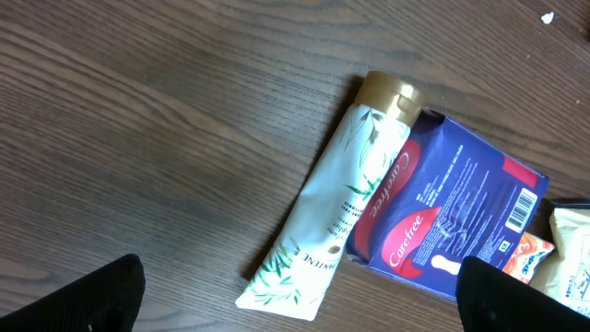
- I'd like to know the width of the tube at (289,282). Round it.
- About 5 centimetres across.
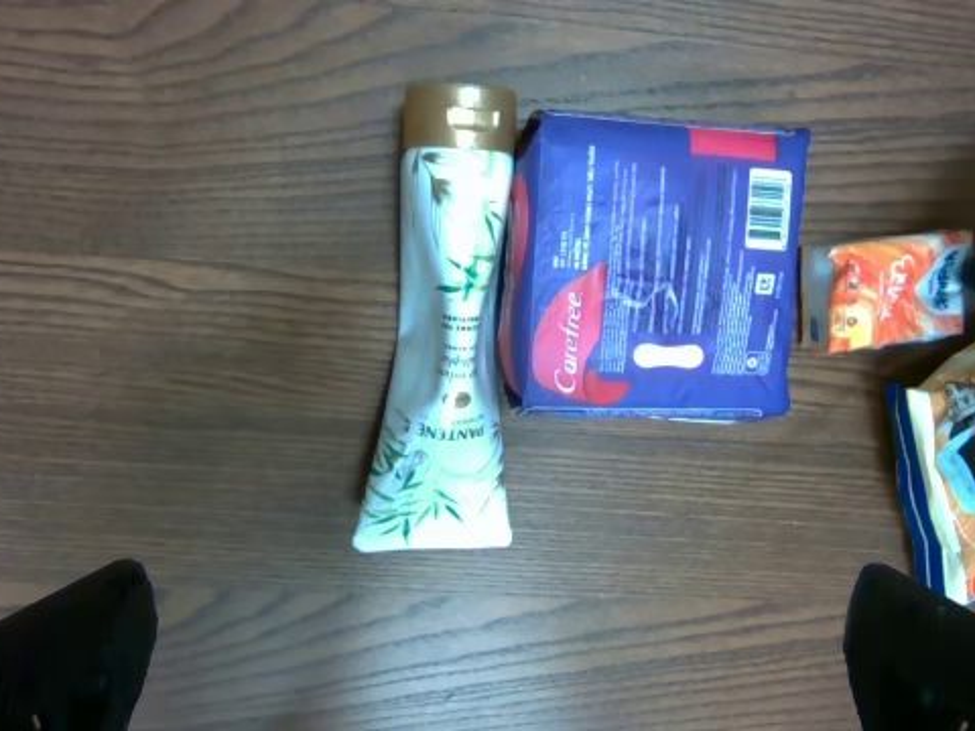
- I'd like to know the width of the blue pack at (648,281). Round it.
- About 12 centimetres across.
